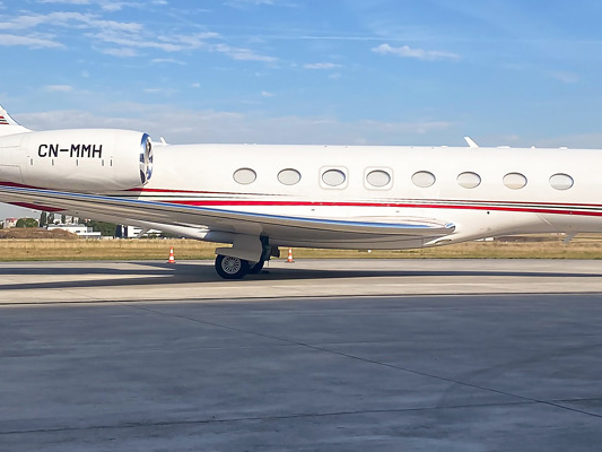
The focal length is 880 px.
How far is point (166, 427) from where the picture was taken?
18.6ft

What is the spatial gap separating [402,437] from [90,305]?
368 inches

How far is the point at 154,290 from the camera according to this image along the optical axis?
17.1m

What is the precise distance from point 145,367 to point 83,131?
12.2 m

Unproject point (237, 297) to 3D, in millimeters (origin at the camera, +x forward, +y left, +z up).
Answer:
(15604, 1126, -1271)

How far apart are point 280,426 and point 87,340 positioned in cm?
461

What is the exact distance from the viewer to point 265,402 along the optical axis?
6519 mm

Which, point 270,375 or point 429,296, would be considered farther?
point 429,296

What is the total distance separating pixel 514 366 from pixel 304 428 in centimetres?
334

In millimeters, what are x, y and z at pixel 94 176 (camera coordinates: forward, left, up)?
(19151, 4564, 1082)

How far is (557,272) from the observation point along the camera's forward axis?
25382mm

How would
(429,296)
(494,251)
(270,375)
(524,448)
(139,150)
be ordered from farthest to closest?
(494,251) > (139,150) > (429,296) > (270,375) > (524,448)

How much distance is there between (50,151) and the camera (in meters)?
18.8

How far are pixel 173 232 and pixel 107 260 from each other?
1403 centimetres

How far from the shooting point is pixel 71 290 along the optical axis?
17061 millimetres

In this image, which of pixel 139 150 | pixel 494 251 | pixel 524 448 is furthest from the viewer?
pixel 494 251

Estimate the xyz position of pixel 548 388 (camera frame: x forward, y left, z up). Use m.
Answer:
(7.31, -1.99, -1.31)

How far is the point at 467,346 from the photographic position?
967 cm

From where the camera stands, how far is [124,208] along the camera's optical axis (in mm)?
18077

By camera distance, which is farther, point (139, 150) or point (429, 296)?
point (139, 150)

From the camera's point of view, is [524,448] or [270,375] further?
[270,375]

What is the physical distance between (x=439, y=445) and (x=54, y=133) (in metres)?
15.5

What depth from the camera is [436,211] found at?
2065 cm
